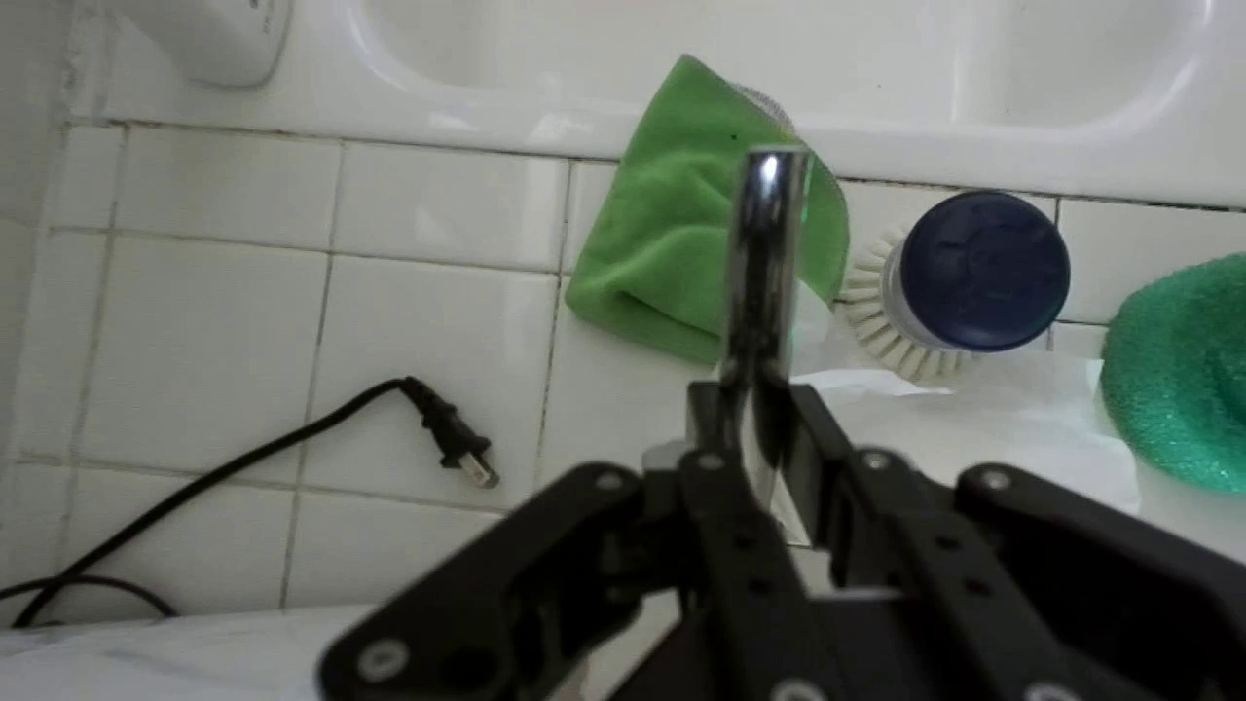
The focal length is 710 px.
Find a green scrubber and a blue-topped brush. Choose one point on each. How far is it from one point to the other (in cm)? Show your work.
Green scrubber: pixel (1183, 375), depth ~ 28.1 cm
Blue-topped brush: pixel (983, 270), depth ~ 25.1 cm
Gap in the image plane ~ 10.0 cm
Depth gap = 28.1 - 25.1 = 3.0 cm
Straight-line distance = sqrt(gap in the image plane**2 + depth gap**2) = sqrt(10.0**2 + 3.0**2) = 10.4 cm
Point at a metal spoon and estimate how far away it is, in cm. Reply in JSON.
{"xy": [766, 252], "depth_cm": 16.9}
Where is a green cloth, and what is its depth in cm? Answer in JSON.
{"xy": [673, 243], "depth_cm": 31.3}
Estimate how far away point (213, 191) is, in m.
0.349
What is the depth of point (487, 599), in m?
0.093
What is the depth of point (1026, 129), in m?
0.331
